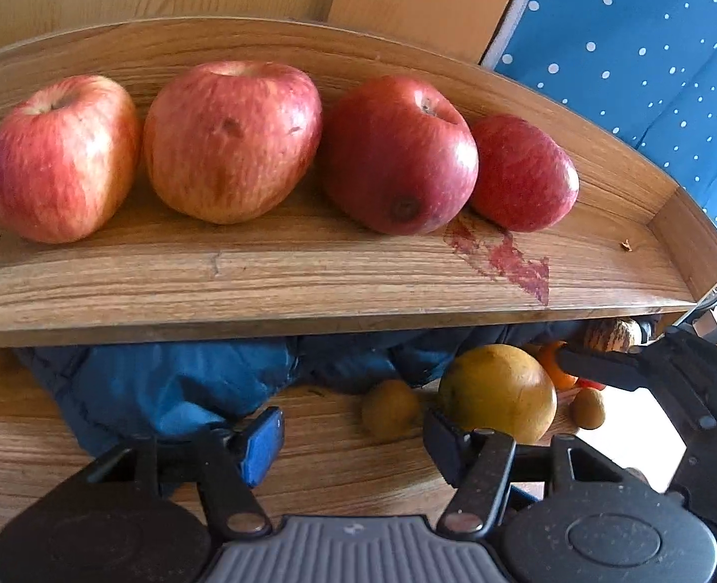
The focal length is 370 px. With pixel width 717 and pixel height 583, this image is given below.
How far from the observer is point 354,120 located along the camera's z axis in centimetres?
12.4

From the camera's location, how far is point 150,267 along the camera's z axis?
112 mm

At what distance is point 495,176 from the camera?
16.1 cm

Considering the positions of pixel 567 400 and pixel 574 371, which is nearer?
pixel 574 371

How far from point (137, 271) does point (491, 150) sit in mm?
157

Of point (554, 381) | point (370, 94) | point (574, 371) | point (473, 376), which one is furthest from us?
point (554, 381)

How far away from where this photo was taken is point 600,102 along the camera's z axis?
195 millimetres

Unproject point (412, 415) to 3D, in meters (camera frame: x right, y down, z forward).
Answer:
(0.025, 0.056, 0.161)

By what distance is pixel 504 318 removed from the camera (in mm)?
159

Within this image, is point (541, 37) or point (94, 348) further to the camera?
point (541, 37)

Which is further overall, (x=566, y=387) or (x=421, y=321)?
(x=566, y=387)

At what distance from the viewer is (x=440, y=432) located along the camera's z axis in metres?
0.113

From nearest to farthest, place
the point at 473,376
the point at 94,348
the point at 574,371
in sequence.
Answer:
the point at 94,348
the point at 473,376
the point at 574,371

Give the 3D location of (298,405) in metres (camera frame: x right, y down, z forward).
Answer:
(-0.028, 0.053, 0.166)

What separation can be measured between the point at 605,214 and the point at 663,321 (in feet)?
0.474

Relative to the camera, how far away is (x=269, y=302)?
4.69 inches

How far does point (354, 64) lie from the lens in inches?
5.87

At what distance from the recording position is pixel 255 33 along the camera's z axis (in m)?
0.127

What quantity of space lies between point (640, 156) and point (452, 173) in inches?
9.55

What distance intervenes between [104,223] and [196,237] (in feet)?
0.121

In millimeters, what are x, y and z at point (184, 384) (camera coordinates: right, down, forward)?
(-62, 32, 119)

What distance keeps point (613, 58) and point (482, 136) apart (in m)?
0.133

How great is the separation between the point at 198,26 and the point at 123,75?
1.53 inches
